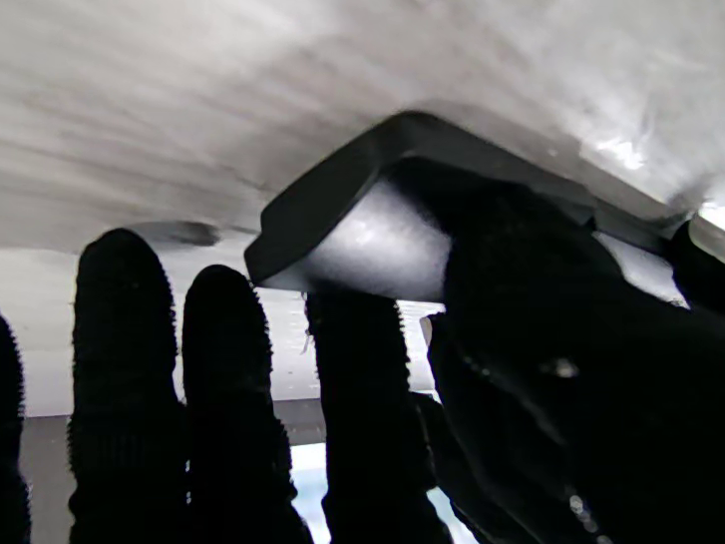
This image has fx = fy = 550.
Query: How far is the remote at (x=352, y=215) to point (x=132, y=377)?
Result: Straight-line distance, the remote at (x=352, y=215) to point (x=132, y=377): 1.7 inches.
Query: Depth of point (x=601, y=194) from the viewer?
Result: The camera is separated from point (x=601, y=194) by 5.1 inches.
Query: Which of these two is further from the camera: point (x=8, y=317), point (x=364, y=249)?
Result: Comparing how far point (x=8, y=317) and point (x=364, y=249) are from the camera, the farther is point (x=8, y=317).
